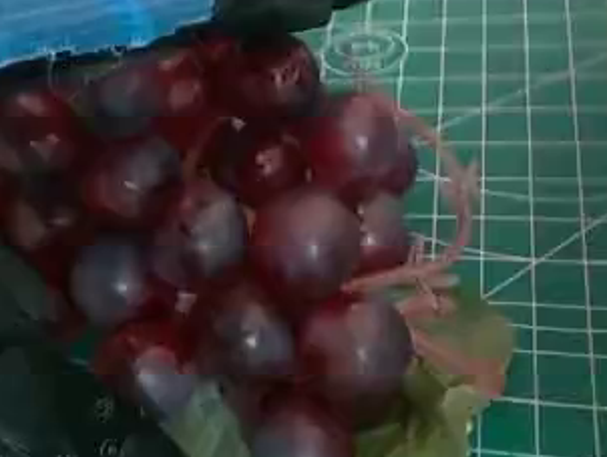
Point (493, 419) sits 14.4 cm from the camera.
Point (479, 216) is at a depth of 16.9 cm.
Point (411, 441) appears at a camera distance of 12.8 cm.
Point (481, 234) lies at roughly 16.6 cm from the camera.
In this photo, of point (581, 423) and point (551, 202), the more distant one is point (551, 202).
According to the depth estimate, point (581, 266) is 15.9 cm from the camera.
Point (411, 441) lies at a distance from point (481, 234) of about 5.3 cm.
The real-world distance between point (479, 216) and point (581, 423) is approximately 4.6 cm.
